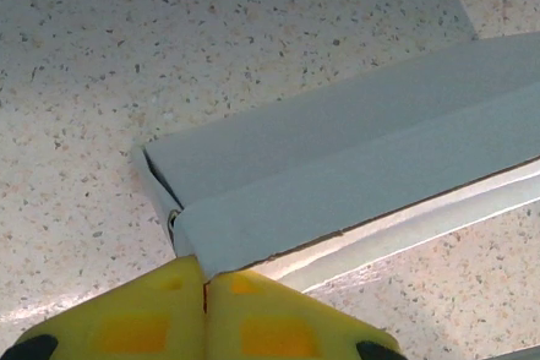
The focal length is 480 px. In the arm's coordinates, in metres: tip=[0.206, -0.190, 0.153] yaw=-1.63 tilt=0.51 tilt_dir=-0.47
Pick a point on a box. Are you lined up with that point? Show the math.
Box: pixel (359, 151)
Going straight down, the gripper lands at: (142, 182)
Gap right in the image ~ 0.043 m
Gap up in the image ~ 0.025 m
Image right, in the arm's axes = (cos(yaw), sin(yaw)) = (cos(-1.63), sin(-1.63)) = (-0.059, -0.998)
Image up, in the arm's axes = (-sin(yaw), cos(yaw)) = (0.998, -0.059)
Move = gap right * image right + gap up * image up = 0.043 * (-0.059, -0.998) + 0.025 * (0.998, -0.059) = (0.022, -0.044) m
Target = tip + move = (0.206, -0.190) + (0.022, -0.044) = (0.228, -0.234) m
Length of the move = sqrt(0.022**2 + (-0.044)**2) = 0.049 m
Lined up (within 0.02 m)? 0.049 >= 0.02, so no
